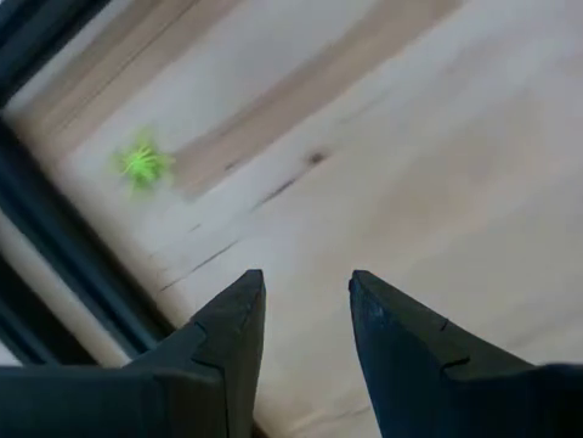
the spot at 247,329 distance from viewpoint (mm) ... 72
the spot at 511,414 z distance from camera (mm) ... 46
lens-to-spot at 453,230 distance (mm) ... 190
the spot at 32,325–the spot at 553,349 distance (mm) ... 273
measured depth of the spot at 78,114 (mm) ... 186
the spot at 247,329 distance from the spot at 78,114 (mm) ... 164
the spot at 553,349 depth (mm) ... 204
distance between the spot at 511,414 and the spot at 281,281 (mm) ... 160
